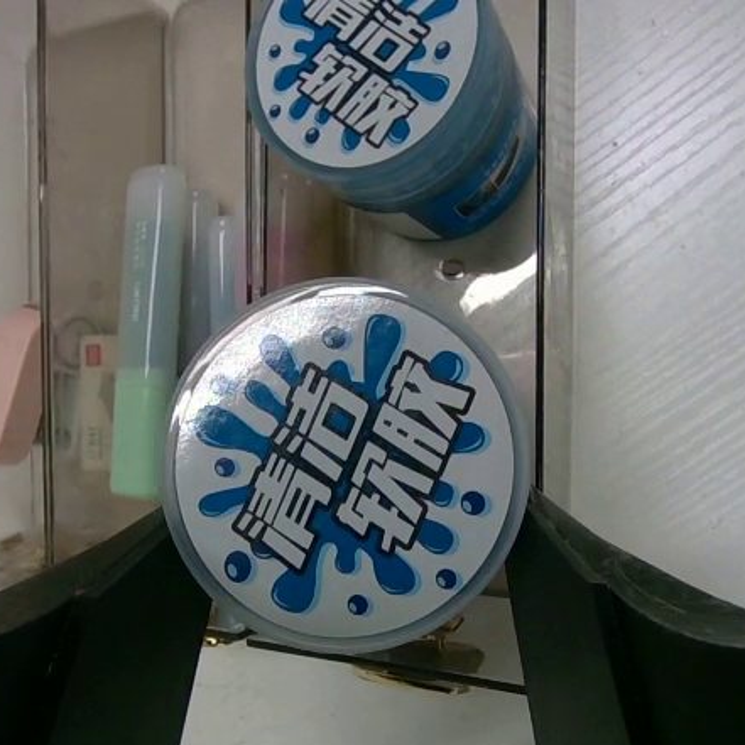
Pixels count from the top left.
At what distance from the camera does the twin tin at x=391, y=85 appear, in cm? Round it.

16 centimeters

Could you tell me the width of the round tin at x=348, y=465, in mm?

61 millimeters

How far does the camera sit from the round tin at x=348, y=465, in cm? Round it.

11 centimeters

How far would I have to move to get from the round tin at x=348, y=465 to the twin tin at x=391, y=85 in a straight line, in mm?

97 millimeters

